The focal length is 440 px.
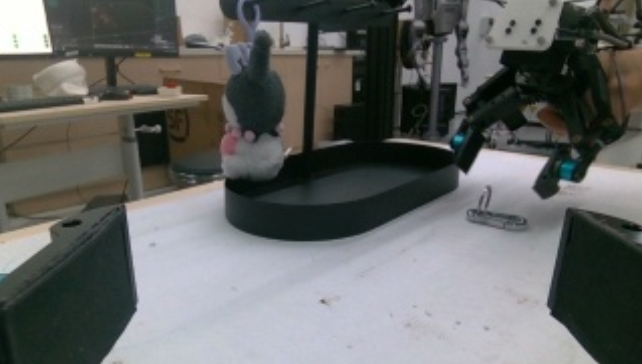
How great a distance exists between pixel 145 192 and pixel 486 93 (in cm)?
232.3

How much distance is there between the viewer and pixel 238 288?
262 mm

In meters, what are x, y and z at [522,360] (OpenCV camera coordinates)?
(0.092, 0.083, 0.202)

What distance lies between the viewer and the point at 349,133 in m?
3.30

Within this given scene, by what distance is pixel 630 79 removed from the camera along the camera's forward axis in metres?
0.35

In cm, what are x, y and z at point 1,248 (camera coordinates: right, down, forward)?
(-24.4, 5.1, 31.5)

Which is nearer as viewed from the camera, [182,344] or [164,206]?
[182,344]

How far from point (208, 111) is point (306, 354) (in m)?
2.14

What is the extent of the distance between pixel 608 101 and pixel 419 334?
0.24 m

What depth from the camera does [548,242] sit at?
33.8 centimetres

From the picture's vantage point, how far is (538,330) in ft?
0.74

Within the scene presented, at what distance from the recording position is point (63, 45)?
164.3cm

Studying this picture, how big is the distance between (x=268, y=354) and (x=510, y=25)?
0.31m

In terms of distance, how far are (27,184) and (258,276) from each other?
68.58 inches

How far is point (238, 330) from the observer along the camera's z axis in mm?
220

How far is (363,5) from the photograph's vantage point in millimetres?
477

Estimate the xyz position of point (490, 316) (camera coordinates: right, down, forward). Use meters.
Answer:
(0.091, 0.073, 0.238)

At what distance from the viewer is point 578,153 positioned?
1.124 ft

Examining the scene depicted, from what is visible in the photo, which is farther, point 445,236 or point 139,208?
point 139,208

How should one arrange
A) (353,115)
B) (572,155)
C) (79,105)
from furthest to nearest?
(353,115) > (79,105) > (572,155)

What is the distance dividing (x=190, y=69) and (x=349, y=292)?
2.58 m

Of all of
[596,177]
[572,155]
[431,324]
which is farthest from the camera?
[596,177]

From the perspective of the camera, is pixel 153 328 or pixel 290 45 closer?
pixel 153 328
